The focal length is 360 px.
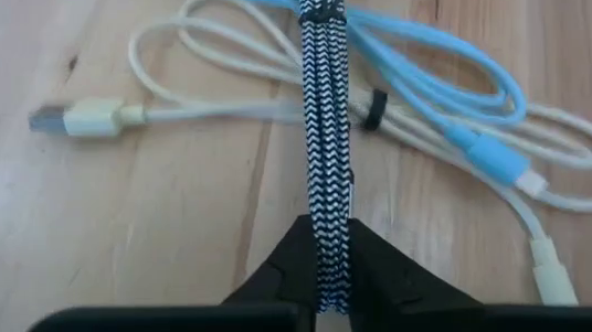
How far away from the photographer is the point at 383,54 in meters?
0.124

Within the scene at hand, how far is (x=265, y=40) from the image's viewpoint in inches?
5.35

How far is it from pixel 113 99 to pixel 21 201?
0.046 m

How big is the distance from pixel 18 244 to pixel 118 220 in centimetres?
3.3

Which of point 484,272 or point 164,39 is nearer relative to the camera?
point 484,272

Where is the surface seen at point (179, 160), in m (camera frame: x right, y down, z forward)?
(-0.040, -0.002, 0.123)

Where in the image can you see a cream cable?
(107,116)

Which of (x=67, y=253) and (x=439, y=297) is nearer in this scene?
(x=439, y=297)

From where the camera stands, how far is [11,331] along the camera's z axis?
0.108 m

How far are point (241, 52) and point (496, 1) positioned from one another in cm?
10.0

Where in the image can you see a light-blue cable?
(460, 93)

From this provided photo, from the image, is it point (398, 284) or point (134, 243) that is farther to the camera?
point (134, 243)

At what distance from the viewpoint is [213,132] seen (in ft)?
0.411

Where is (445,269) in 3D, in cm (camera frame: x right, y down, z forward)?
(4.6, 3.2, 11.1)

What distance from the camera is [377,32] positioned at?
0.443 feet

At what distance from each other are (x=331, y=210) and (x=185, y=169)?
0.182ft

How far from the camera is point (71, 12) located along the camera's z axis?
0.461 ft

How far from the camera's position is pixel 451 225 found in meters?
0.115

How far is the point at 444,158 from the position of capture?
120 mm
